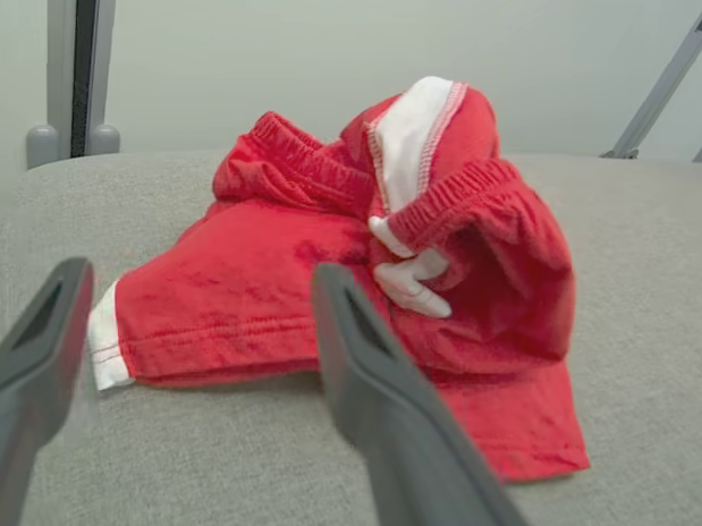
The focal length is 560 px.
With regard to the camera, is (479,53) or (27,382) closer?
(27,382)

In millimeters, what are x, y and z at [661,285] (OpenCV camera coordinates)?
(212, 15, 447)

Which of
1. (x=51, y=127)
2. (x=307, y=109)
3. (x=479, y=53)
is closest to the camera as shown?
(x=51, y=127)

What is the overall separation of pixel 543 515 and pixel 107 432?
0.18 metres

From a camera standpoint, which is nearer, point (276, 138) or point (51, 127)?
point (276, 138)

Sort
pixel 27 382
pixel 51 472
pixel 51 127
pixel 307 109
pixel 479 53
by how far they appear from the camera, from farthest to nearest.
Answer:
pixel 479 53 → pixel 307 109 → pixel 51 127 → pixel 51 472 → pixel 27 382

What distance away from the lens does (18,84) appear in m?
0.56

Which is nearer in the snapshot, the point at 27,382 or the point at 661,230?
the point at 27,382

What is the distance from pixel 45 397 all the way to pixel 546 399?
24.0 centimetres

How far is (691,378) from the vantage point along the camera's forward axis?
0.36 meters

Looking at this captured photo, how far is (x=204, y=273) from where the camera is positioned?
23.5 cm

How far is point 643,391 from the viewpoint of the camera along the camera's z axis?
34.1 cm

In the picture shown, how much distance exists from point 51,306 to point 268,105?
71.5cm

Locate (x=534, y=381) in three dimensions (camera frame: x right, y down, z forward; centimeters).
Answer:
(7.8, 5.2, 27.2)

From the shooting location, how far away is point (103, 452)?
0.21 metres

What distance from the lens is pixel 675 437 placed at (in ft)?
1.05

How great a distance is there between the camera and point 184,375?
9.21 inches

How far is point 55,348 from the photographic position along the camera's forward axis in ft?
0.24

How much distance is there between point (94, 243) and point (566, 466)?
0.26m

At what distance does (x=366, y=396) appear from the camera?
0.08 meters

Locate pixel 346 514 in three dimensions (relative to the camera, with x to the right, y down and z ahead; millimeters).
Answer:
(-2, 98, 221)

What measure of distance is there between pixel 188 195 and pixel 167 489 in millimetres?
213
